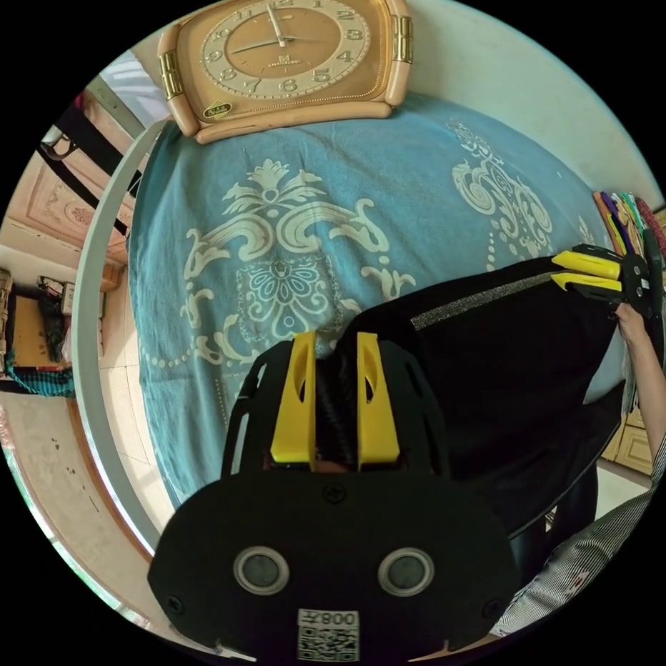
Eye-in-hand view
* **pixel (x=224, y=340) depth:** 166 millimetres.
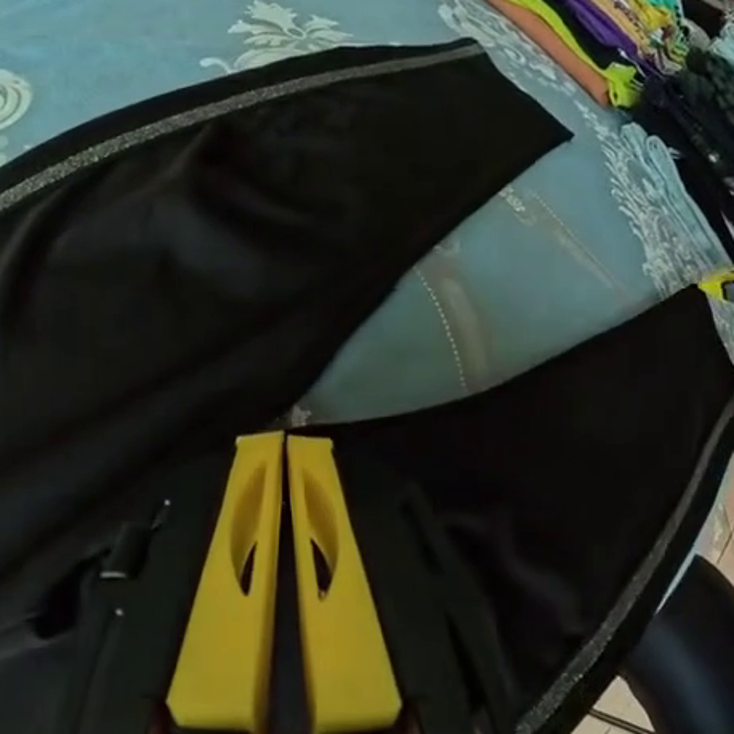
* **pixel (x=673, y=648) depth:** 288 millimetres.
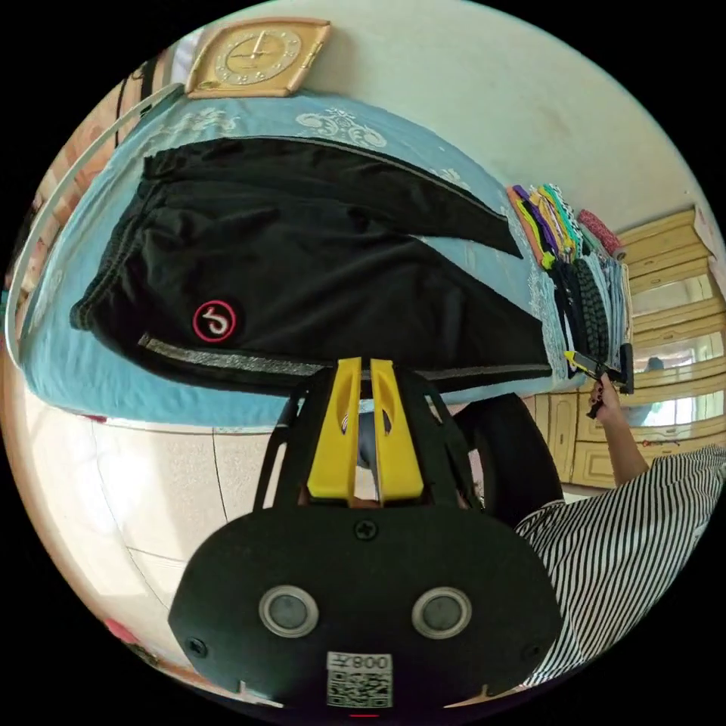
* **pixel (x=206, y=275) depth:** 165 millimetres.
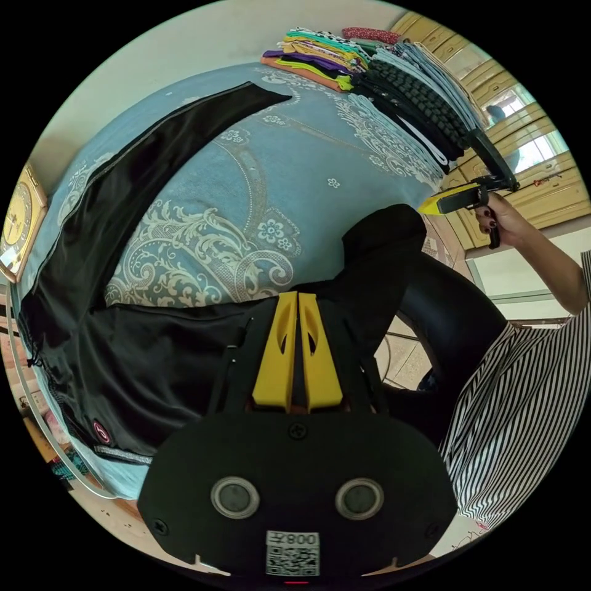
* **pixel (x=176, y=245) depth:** 173 millimetres.
